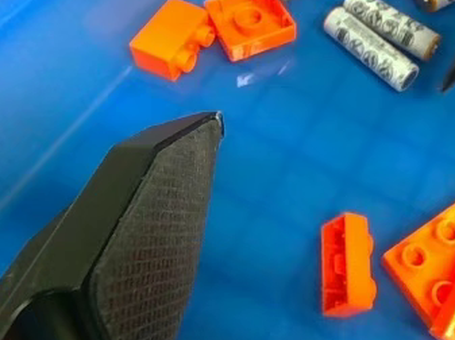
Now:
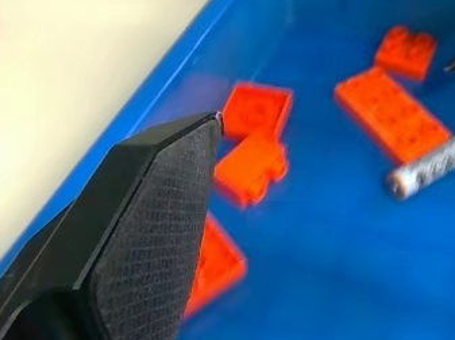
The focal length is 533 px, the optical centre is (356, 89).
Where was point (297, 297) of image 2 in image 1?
[308, 68]
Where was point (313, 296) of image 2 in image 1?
[324, 70]
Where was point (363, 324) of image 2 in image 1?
[366, 100]
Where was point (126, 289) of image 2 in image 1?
on the gripper
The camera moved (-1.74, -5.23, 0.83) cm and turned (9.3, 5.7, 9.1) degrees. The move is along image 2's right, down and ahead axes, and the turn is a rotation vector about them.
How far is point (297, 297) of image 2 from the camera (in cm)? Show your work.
In image 1: (308, 68)
Lens distortion: small
Corrected for the turn = (308, 68) rotated by (-9.3, -5.7, -9.1) degrees = (258, 167)
Disparity in y = 167 - 297 = -130 px
Pixels from centre = 167 - 89 = 78 px
Depth = (focal length * move down - pixels from centre * move ahead) / disparity = (533 * (-5.23) - 78 * 0.83) / (-130) = (-2787.59 - 64.74) / (-130) = -2852.33 / (-130) = 21.9 cm
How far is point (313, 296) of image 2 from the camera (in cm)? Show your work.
In image 1: (324, 70)
Lens distortion: small
Corrected for the turn = (324, 70) rotated by (-9.3, -5.7, -9.1) degrees = (274, 167)
Disparity in y = 167 - 296 = -129 px
Pixels from centre = 167 - 89 = 78 px
Depth = (focal length * move down - pixels from centre * move ahead) / disparity = (533 * (-5.23) - 78 * 0.83) / (-129) = (-2787.59 - 64.74) / (-129) = -2852.33 / (-129) = 22.1 cm
